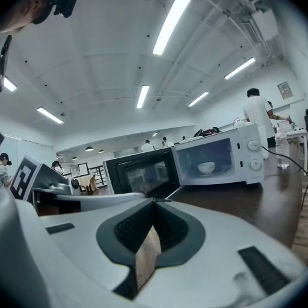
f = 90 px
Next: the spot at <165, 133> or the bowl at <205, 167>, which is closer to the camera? the bowl at <205, 167>
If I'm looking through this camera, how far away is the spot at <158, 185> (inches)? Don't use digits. sixteen inches
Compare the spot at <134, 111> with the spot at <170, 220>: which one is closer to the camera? the spot at <170, 220>
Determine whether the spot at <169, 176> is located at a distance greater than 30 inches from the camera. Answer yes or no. no
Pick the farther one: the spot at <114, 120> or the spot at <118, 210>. the spot at <114, 120>
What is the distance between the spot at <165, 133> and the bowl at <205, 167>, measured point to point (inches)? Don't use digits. one hundred eighty-nine inches
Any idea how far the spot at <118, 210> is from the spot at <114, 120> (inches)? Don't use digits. one hundred sixty-eight inches
